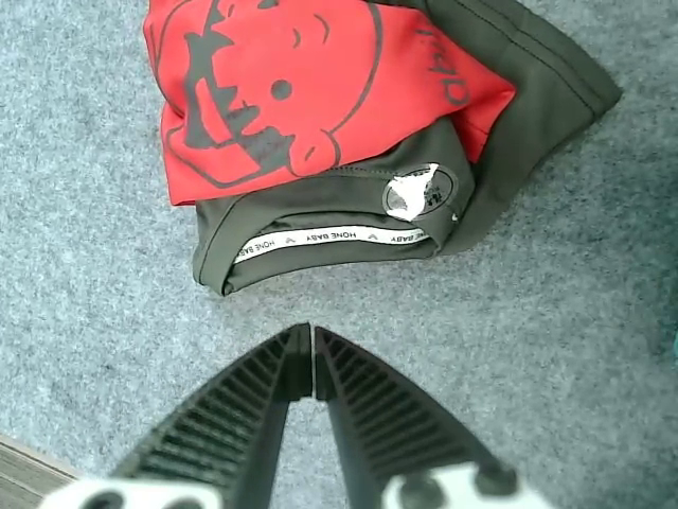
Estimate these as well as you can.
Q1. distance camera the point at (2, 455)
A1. That's 123.8 cm.

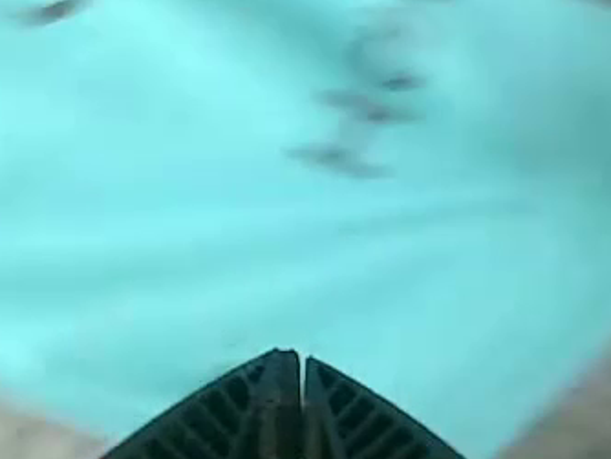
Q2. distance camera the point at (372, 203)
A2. That's 18.4 cm.

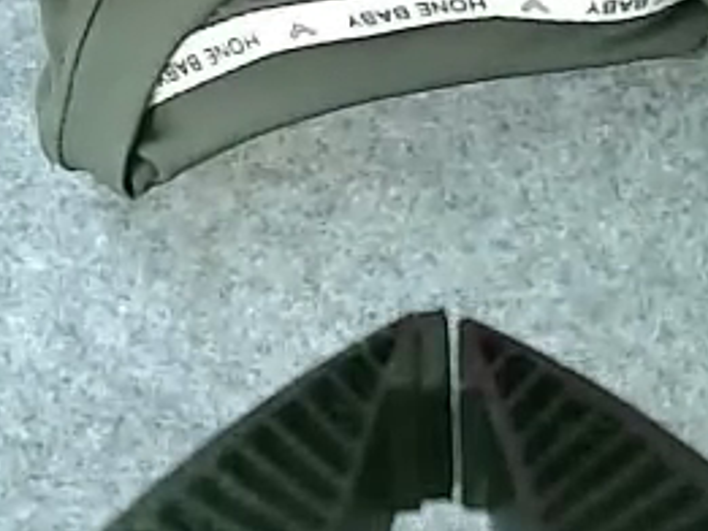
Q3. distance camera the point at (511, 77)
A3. That's 22.7 cm.

